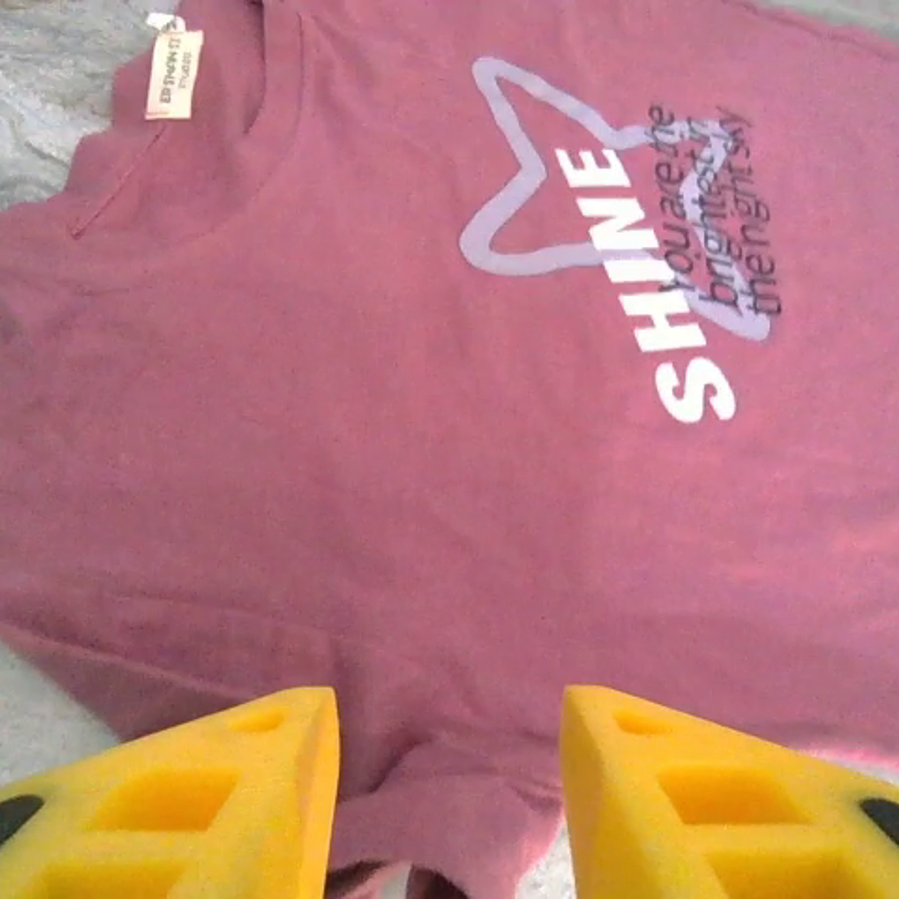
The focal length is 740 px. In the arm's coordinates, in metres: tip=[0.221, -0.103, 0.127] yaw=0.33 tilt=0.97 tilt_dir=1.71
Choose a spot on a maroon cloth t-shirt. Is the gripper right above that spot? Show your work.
Maroon cloth t-shirt: pixel (523, 351)
Spot straight below the gripper: (332, 788)
Offset right in the image: about 0.060 m
Offset up in the image: about 0.151 m
Image right, in the arm's axes = (cos(yaw), sin(yaw)) = (cos(0.33), sin(0.33)) = (0.946, 0.324)
Image up, in the arm's axes = (-sin(yaw), cos(yaw)) = (-0.324, 0.946)
Move = offset right * image right + offset up * image up = 0.060 * (0.946, 0.324) + 0.151 * (-0.324, 0.946) = (0.008, 0.162) m
New position = tip + move = (0.221, -0.103) + (0.008, 0.162) = (0.229, 0.059) m
Distance to move = sqrt(0.008^2 + 0.162^2) = 0.162 m
Lined up (within 0.02 m)? 0.162 >= 0.02, so no
